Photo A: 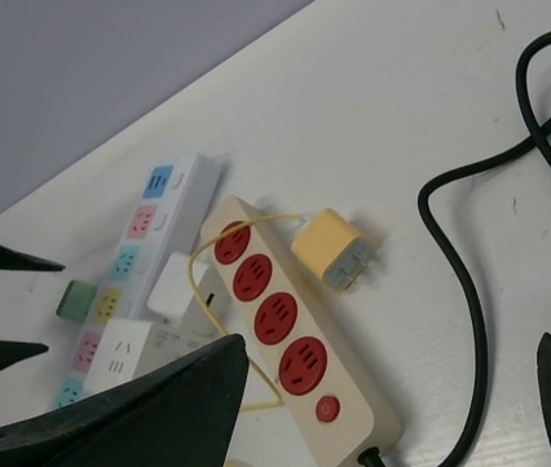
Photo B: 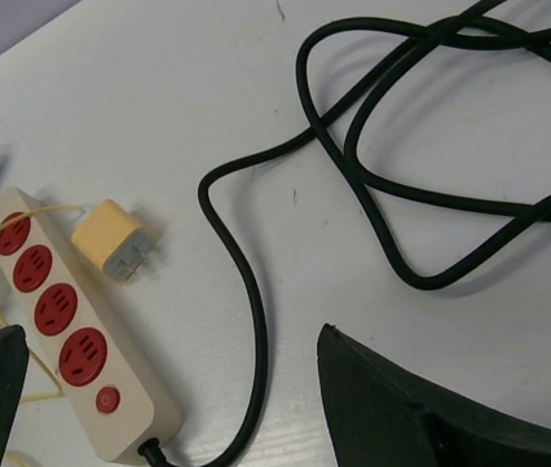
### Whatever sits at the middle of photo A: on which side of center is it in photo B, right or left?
left

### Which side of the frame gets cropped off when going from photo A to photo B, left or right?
left

